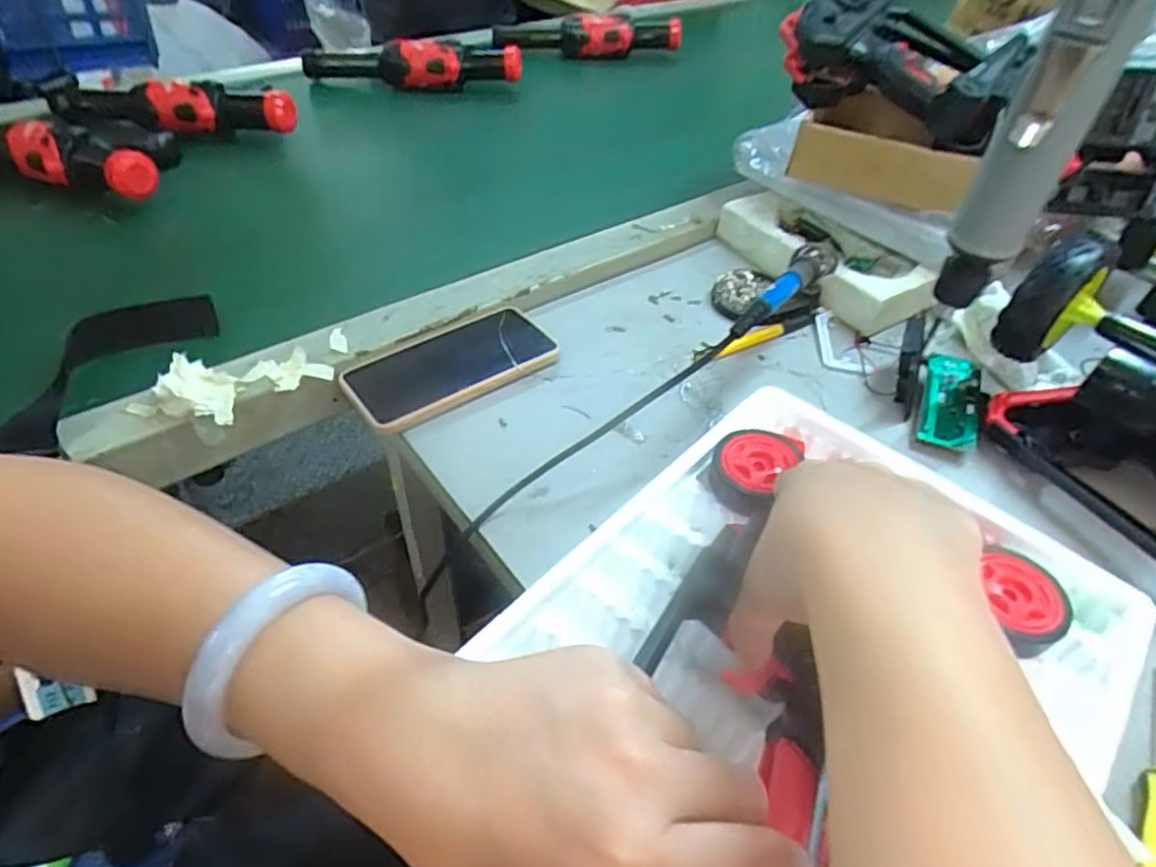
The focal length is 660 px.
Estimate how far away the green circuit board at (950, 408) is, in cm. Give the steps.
Edges: (946, 354), (946, 450)
Physical span across the line of sight ~ 7.5 cm
Apparent span = 450 - 354 = 96 px
Depth = focal length * physical span / apparent span = 660 * 7.5 / 96 = 51.6 cm
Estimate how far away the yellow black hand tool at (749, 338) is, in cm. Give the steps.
Edges: (696, 359), (816, 312)
Physical span across the line of sight ~ 11.1 cm
Apparent span = sqrt((816 - 696)**2 + (359 - 312)**2) = 129 px
Depth = focal length * physical span / apparent span = 660 * 11.1 / 129 = 56.8 cm
